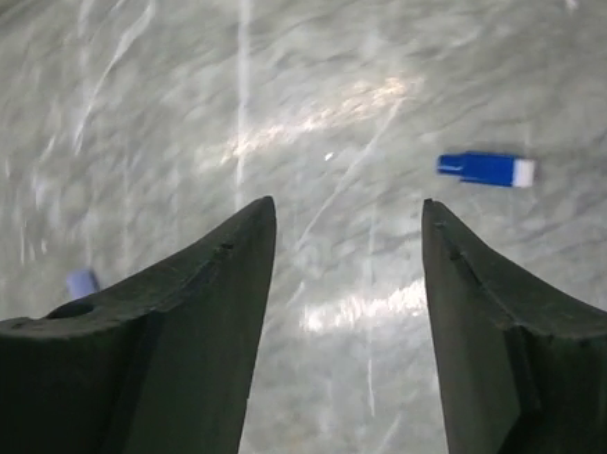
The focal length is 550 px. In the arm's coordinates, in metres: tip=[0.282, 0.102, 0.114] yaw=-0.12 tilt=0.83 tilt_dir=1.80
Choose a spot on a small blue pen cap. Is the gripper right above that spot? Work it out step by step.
Small blue pen cap: at (473, 166)
Going straight down, the gripper lands at: (436, 166)
Offset right in the picture: about 0.017 m
Offset up in the picture: about 0.001 m
Picture right, in the arm's axes = (cos(yaw), sin(yaw)) = (cos(-0.12), sin(-0.12)) = (0.993, -0.120)
Picture up, in the arm's axes = (-sin(yaw), cos(yaw)) = (0.120, 0.993)
Move = offset right * picture right + offset up * picture up = 0.017 * (0.993, -0.120) + 0.001 * (0.120, 0.993) = (0.017, -0.001) m
New position = tip + move = (0.282, 0.102) + (0.017, -0.001) = (0.299, 0.101) m
Distance to move = sqrt(0.017^2 + (-0.001)^2) = 0.017 m
Lined up (within 0.02 m)? 0.017 < 0.02, so yes
